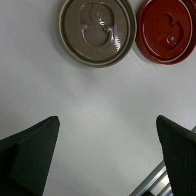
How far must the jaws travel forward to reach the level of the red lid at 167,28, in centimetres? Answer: 19.0 centimetres
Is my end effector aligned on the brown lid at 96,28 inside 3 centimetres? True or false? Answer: True
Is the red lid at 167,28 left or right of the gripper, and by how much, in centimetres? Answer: Right by 10.3 centimetres
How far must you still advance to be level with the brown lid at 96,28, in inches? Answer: 6.1 inches
